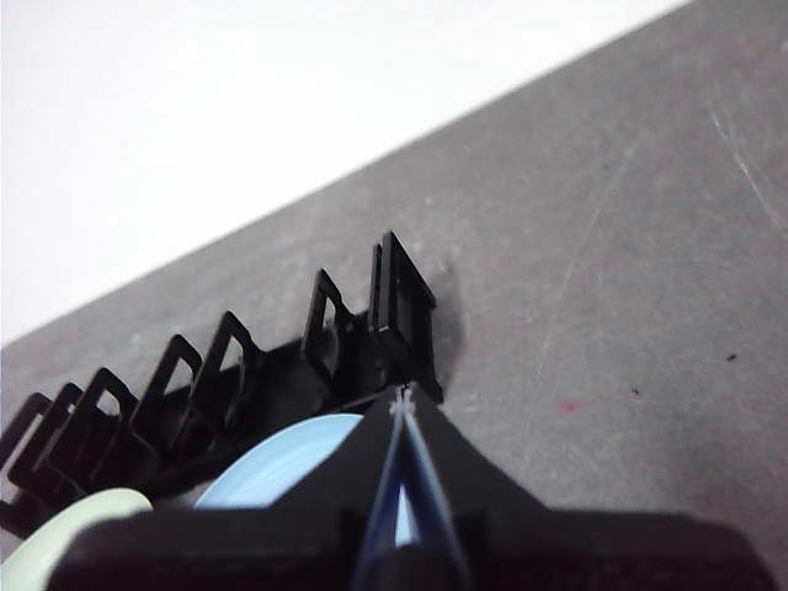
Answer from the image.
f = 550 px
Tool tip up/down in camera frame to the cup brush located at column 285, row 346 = Cup brush not visible
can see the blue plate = Yep
